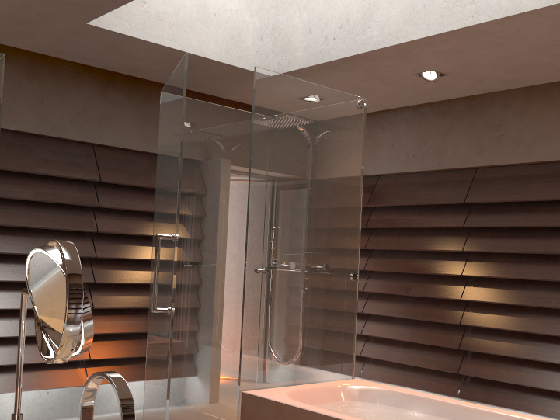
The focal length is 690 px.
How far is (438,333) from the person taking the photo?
218 inches

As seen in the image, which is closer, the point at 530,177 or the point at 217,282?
the point at 217,282

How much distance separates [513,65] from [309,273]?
75.9 inches

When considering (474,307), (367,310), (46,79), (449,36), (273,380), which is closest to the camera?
(273,380)

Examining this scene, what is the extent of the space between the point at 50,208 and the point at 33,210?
13 cm

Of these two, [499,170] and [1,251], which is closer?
[1,251]

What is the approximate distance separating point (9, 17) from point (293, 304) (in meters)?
2.31

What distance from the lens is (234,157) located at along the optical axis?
15.4 feet

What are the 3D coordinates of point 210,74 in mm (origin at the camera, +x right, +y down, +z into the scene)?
(-504, -976, 4974)

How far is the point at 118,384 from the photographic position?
1.19 metres

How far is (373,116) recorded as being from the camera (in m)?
6.29

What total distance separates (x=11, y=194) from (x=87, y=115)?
86cm

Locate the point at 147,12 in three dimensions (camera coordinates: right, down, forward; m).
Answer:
(-0.82, -1.22, 4.28)

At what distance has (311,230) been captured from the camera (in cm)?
391

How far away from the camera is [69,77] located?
5.04m

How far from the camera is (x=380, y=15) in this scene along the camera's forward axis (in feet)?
14.0

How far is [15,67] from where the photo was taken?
4.76 m

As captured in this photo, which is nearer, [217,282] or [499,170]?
[217,282]

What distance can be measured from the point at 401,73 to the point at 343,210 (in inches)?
48.5

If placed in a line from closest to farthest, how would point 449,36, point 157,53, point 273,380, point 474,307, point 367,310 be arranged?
1. point 273,380
2. point 449,36
3. point 157,53
4. point 474,307
5. point 367,310

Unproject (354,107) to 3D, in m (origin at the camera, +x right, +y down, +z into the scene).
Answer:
(0.45, -0.61, 4.18)

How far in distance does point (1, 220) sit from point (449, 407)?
10.2 ft

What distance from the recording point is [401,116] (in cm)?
606
